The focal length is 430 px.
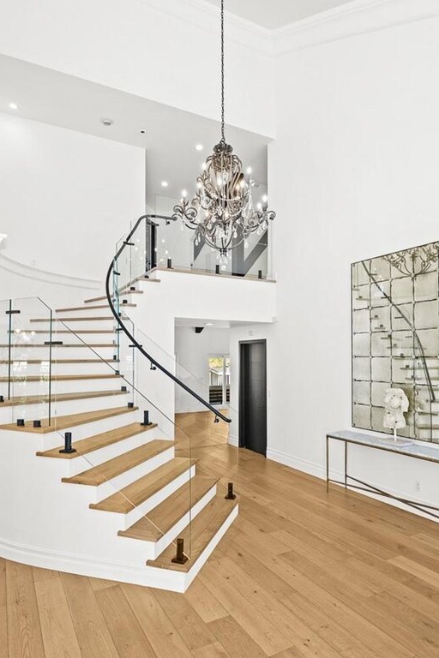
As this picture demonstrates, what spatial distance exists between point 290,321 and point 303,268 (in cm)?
85

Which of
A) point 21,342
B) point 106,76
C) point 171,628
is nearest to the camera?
point 171,628

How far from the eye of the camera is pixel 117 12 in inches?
246

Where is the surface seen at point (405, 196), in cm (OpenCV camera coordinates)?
(214, -152, 497)

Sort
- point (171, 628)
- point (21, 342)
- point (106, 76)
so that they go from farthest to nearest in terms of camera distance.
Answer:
point (106, 76) > point (21, 342) > point (171, 628)

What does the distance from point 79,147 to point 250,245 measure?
349cm

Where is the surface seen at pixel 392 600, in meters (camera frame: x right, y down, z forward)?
(1.25, 1.96, 2.97)

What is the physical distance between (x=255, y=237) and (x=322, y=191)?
1738 mm

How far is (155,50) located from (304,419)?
586cm

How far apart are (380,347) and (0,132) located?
6.68 metres

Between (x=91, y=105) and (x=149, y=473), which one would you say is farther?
(x=91, y=105)

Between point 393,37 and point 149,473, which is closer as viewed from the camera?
point 149,473

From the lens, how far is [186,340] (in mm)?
11743

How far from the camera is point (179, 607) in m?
2.90

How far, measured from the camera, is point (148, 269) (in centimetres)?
666

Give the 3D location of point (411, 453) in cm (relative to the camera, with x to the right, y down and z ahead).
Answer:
(196, 127, 424)

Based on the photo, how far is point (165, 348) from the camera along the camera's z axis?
6202 millimetres

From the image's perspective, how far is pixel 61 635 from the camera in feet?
8.64

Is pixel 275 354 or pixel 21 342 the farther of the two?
pixel 275 354

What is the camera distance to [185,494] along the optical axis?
376 centimetres

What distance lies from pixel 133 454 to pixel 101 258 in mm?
4815

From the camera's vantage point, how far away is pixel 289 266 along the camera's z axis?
6.79 meters

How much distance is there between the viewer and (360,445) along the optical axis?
5407 mm
